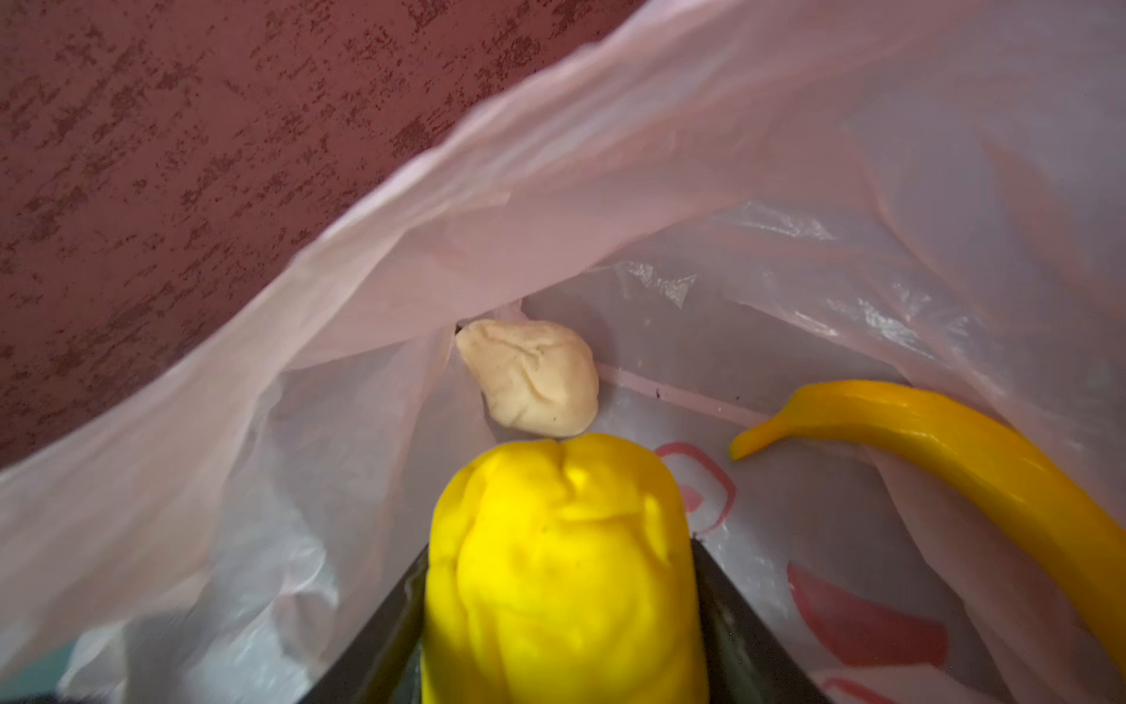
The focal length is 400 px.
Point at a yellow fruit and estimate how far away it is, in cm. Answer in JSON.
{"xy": [560, 578], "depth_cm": 7.2}
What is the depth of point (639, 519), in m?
0.078
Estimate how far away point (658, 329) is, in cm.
27.0
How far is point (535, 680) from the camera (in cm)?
6.8
